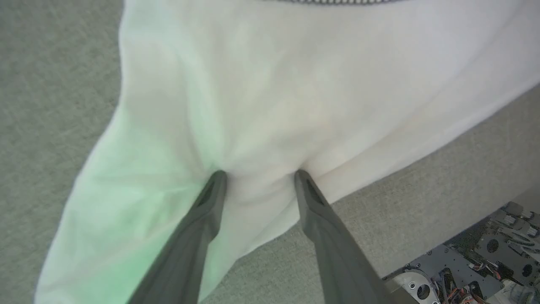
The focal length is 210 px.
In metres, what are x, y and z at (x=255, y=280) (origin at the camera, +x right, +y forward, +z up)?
(-0.007, 0.105, -0.067)

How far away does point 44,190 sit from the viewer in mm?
78

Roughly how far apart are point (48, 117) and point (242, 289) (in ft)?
0.37

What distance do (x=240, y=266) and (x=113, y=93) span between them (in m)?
0.10

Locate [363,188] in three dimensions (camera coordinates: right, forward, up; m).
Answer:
(0.047, 0.104, -0.020)

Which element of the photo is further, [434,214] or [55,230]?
[434,214]

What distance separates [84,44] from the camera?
0.233ft

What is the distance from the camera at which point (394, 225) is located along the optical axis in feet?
0.36

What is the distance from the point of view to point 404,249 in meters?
0.12

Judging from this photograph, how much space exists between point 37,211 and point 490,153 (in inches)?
8.66

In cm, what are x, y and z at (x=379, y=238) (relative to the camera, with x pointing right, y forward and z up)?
(6.0, 11.1, -4.9)

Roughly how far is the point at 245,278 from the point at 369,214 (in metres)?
0.07

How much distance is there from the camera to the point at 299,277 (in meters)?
0.11

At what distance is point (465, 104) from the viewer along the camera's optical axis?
102 mm

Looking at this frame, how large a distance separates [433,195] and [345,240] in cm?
7.8

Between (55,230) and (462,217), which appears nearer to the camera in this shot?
(55,230)

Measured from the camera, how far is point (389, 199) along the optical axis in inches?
4.19

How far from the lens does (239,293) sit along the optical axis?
0.345 ft

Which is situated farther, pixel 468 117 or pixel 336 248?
pixel 468 117

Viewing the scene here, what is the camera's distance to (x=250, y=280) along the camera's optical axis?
4.13 inches

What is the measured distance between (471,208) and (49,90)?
21.0 centimetres
